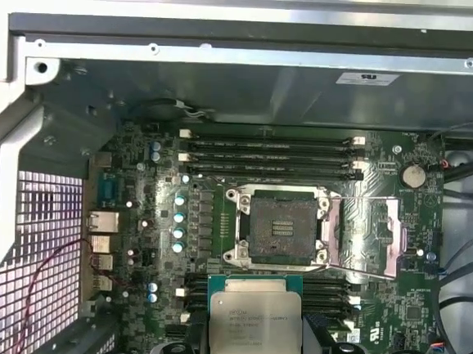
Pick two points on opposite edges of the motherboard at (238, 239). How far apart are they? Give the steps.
Real size ~ 30.2 cm
Edges: (90, 236), (441, 244)
Size in pixels = sqrt((441 - 90)**2 + (244 - 236)**2) = 351 px
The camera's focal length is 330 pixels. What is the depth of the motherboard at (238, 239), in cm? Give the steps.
Distance from the camera = focal length * real size / size in pixels = 330 * 30.2 / 351 = 28.4 cm
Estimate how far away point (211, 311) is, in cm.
15.0
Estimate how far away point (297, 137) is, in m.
0.288
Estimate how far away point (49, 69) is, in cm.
14.3
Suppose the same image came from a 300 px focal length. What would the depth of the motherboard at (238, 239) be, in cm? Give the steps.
Distance from the camera = focal length * real size / size in pixels = 300 * 30.2 / 351 = 25.8 cm
